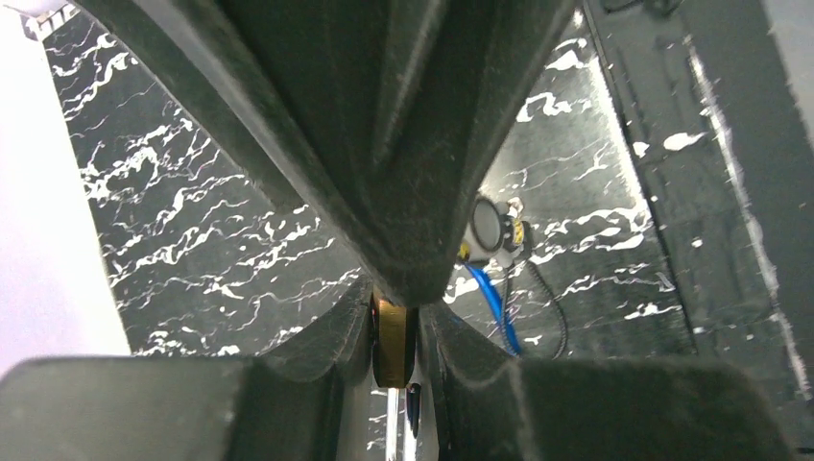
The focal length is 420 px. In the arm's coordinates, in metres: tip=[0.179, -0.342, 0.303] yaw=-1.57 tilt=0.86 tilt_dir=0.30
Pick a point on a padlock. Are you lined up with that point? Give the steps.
Padlock: pixel (392, 337)
Going straight down, the gripper lands at: (490, 234)
Error right in the image ~ 0.013 m (as if seen from straight overhead; perspective puts the point's pixel left of the landing spot)
Error up in the image ~ -0.007 m
Image right, in the arm's axes = (cos(yaw), sin(yaw)) = (cos(-1.57), sin(-1.57)) = (0.001, -1.000)
Image up, in the arm's axes = (-sin(yaw), cos(yaw)) = (1.000, 0.001)
Move = error right * image right + error up * image up = 0.013 * (0.001, -1.000) + (-0.007) * (1.000, 0.001) = (-0.007, -0.013) m
Goal = tip + move = (0.179, -0.342) + (-0.007, -0.013) = (0.172, -0.355) m
Length of the move = sqrt((-0.007)**2 + (-0.013)**2) = 0.015 m
Lined up (within 0.02 m)? 0.015 < 0.02, so yes
